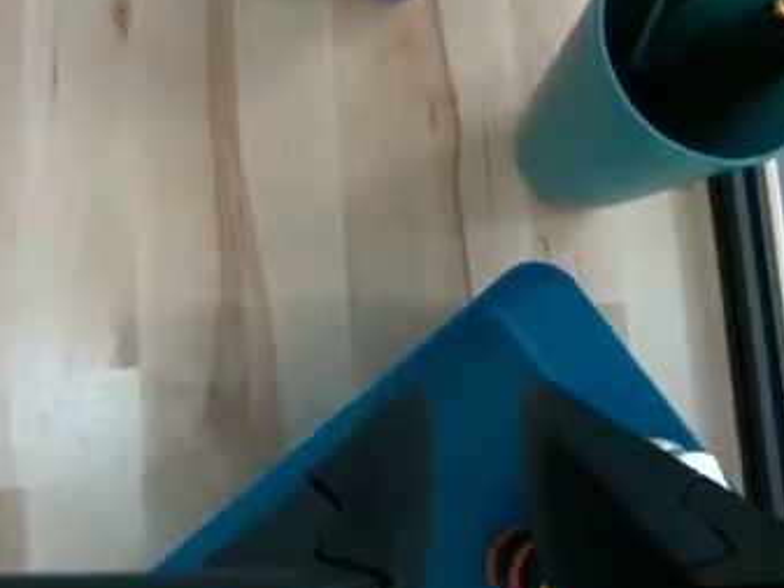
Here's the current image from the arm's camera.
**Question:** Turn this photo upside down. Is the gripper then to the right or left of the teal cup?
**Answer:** right

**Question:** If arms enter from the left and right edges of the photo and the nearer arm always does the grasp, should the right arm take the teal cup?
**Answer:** yes

